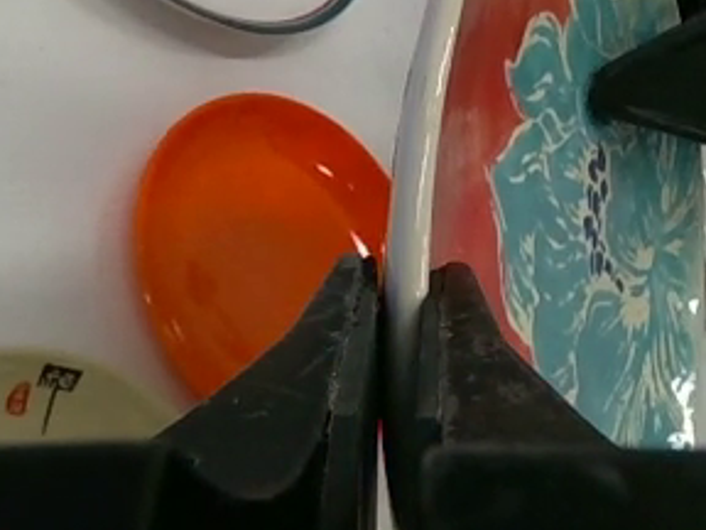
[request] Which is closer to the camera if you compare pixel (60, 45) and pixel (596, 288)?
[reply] Comparing pixel (60, 45) and pixel (596, 288), the smaller distance from the camera belongs to pixel (596, 288).
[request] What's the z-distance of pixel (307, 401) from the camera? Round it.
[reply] Pixel (307, 401) lies at roughly 9 centimeters from the camera.
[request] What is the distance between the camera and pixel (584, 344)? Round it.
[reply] The z-distance from the camera to pixel (584, 344) is 24 centimeters.
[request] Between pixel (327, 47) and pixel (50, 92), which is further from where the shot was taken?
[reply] Ranking pixel (50, 92) and pixel (327, 47) by depth, the farther comes out as pixel (327, 47).
